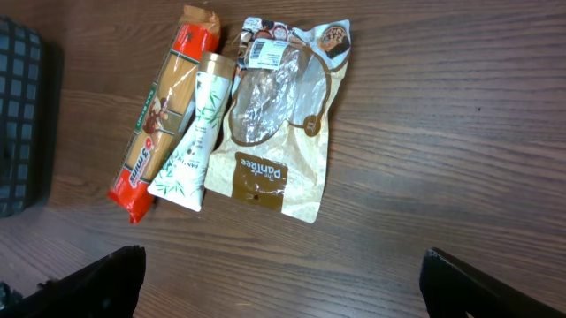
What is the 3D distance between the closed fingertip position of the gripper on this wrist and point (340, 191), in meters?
0.244

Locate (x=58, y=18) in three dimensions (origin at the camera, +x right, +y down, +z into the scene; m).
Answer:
(-0.460, -0.288, 0.589)

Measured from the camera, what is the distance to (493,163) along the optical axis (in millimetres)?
270

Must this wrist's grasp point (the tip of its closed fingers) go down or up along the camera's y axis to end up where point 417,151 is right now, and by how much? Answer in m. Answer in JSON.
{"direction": "up", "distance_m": 0.041}

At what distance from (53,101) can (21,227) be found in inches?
10.95

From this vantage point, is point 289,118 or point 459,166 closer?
point 459,166

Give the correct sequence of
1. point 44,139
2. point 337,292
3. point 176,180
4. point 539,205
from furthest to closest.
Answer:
point 44,139
point 176,180
point 337,292
point 539,205

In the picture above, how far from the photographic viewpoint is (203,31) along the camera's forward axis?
1.182 ft

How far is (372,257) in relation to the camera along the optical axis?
0.310 m

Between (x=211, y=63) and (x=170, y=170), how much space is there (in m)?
0.149

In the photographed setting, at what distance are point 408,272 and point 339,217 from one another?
88 mm

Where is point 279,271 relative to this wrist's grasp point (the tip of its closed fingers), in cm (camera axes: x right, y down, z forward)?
(-0.1, 10.6, 25.9)

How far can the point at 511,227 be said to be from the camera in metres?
0.262

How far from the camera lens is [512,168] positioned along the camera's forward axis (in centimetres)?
26.4

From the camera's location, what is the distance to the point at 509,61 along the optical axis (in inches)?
10.60

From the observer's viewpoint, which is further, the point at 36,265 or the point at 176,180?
the point at 36,265

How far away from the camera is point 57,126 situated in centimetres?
56.6

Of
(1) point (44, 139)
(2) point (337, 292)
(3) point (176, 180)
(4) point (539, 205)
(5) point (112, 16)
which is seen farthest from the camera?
(1) point (44, 139)

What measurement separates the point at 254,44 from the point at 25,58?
45.1 cm

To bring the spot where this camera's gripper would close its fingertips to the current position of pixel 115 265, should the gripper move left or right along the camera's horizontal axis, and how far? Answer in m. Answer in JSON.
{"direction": "left", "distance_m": 0.046}

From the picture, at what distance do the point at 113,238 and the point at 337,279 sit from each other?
37.8 centimetres

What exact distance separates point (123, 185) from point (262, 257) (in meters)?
0.209

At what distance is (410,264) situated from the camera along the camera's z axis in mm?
294

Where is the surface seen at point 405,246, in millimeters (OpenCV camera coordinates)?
(130, 93, 297)

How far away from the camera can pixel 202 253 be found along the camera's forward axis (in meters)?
0.402

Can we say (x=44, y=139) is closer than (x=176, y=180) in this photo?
No

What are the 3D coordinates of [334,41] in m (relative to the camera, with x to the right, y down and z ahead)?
(0.060, -0.128, 0.316)
